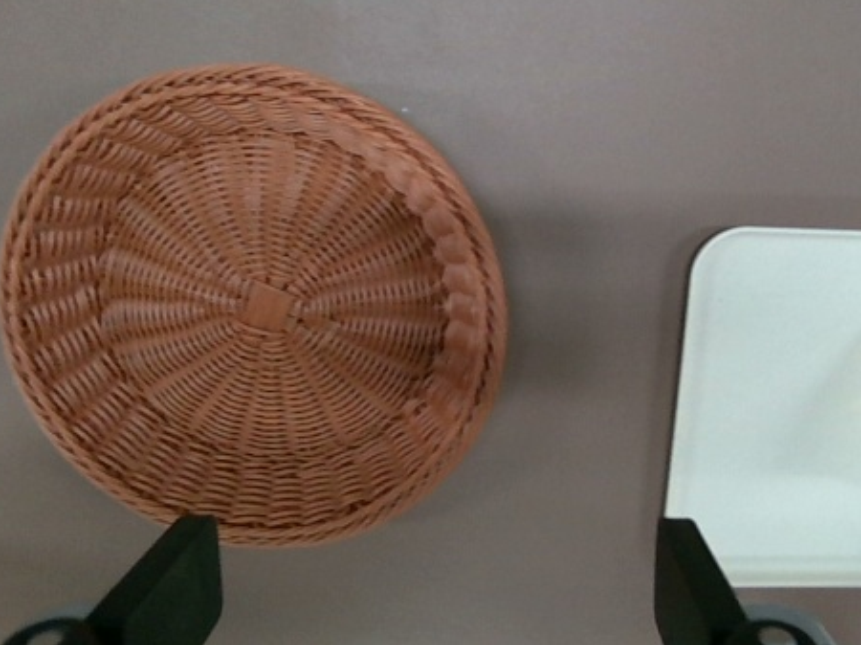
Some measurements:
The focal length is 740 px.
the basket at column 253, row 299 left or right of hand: left
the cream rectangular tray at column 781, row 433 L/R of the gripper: right
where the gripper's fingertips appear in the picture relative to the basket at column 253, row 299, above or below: below
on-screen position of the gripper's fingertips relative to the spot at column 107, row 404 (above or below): below
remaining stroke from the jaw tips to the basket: 310mm
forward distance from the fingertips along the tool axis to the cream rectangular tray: 343mm
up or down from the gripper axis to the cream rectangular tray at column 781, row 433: down
